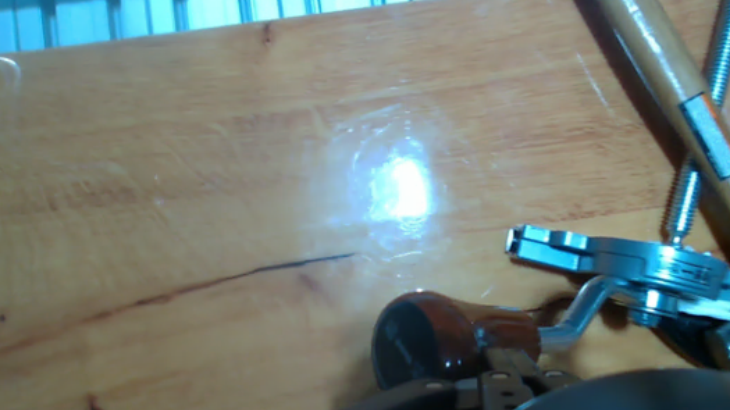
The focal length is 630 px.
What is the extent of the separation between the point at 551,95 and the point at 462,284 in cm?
14.4

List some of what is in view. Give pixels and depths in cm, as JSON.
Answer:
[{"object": "tan wooden tool handle", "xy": [680, 123], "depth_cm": 38.5}]

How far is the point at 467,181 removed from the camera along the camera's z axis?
0.42m

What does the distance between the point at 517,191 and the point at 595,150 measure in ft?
0.20

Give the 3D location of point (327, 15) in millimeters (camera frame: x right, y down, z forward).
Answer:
(-26, -130, 440)

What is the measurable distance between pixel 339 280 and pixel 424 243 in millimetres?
62

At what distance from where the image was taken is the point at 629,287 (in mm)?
360

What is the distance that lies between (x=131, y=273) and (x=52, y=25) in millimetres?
178

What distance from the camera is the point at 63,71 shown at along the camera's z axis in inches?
17.37

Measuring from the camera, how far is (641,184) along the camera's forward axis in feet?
1.38

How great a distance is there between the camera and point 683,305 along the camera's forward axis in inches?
14.72

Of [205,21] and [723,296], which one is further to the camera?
[205,21]

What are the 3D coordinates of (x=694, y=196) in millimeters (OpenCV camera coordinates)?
(213, -5, 398)

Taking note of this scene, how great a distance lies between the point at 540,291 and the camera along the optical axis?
41.7cm

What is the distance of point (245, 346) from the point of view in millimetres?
419

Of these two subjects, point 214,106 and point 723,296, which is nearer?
point 723,296

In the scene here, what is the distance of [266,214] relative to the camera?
42.7 cm
